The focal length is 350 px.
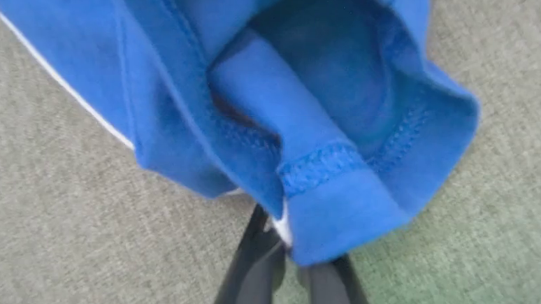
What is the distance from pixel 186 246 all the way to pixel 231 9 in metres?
0.073

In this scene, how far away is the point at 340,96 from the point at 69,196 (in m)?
0.095

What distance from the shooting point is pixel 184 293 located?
11.2 centimetres

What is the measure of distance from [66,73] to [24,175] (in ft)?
0.151

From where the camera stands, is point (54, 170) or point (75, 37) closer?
point (75, 37)

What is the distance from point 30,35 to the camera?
100 mm

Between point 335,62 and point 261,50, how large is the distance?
0.026 m

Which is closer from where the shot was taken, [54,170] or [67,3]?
[67,3]

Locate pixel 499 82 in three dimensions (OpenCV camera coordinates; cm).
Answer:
(7.3, -2.2, 10.4)

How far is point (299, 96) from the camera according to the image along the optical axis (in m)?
0.084

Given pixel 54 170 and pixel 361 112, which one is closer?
pixel 361 112

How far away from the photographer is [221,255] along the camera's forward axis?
4.33 inches

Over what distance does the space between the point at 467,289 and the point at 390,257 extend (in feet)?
0.081

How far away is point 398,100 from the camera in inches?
3.82

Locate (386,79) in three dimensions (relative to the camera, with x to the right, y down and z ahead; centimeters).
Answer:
(3.4, -2.1, 9.8)

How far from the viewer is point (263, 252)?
7.5 cm

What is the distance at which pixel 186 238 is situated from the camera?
0.112 m

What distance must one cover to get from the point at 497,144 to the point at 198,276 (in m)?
0.102

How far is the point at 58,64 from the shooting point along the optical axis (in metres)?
0.100

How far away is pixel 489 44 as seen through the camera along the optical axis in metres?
0.105

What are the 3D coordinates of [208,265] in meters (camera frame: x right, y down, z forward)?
(-0.019, 0.036, 0.111)
